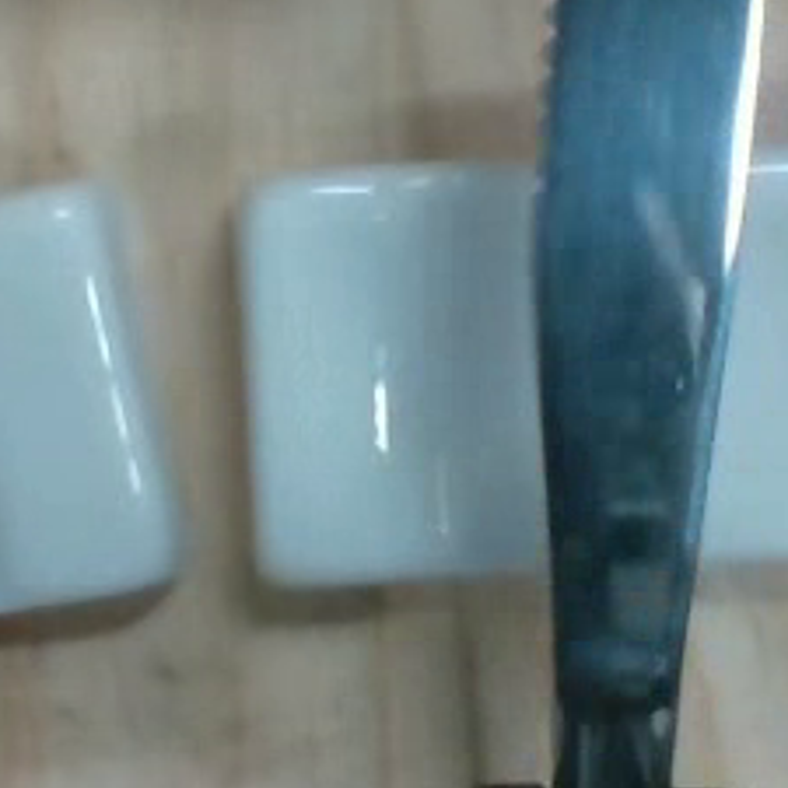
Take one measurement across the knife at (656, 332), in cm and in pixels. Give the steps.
True size ≈ 1.5 cm
Edges: (542, 323), (724, 338)
Size in pixels = √((724 - 542)² + (338 - 323)²) = 183 px
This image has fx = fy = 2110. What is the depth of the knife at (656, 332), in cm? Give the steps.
Depth = focal length × true size / size in pixels = 2110 × 1.5 / 183 = 17.3 cm
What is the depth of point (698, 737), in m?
0.247
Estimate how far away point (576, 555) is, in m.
0.176
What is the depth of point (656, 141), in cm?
17.0
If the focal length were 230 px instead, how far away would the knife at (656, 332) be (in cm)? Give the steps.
Depth = focal length × true size / size in pixels = 230 × 1.5 / 183 = 1.9 cm
